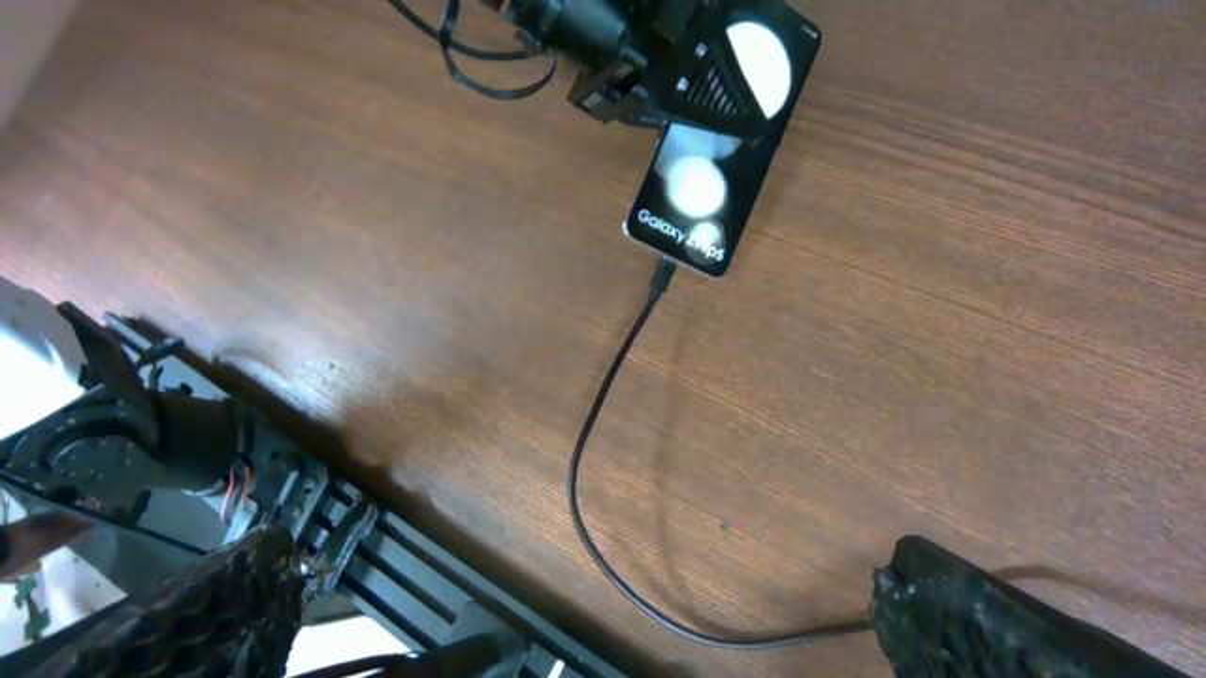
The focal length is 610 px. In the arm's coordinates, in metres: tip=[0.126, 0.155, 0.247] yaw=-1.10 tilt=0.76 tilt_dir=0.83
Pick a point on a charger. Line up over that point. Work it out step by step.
Charger: at (573, 471)
Where the gripper would land: (750, 524)
Gap right in the image ~ -0.103 m
Gap up in the image ~ 0.029 m
Image right, in the arm's axes = (cos(yaw), sin(yaw)) = (cos(-1.10), sin(-1.10)) = (0.454, -0.891)
Image up, in the arm's axes = (-sin(yaw), cos(yaw)) = (0.891, 0.454)
Move = gap right * image right + gap up * image up = -0.103 * (0.454, -0.891) + 0.029 * (0.891, 0.454) = (-0.021, 0.105) m
Goal = tip + move = (0.126, 0.155) + (-0.021, 0.105) = (0.105, 0.260) m
Length of the move = sqrt((-0.021)**2 + 0.105**2) = 0.107 m
Already lined up (within 0.02 m)? 0.107 >= 0.02, so no
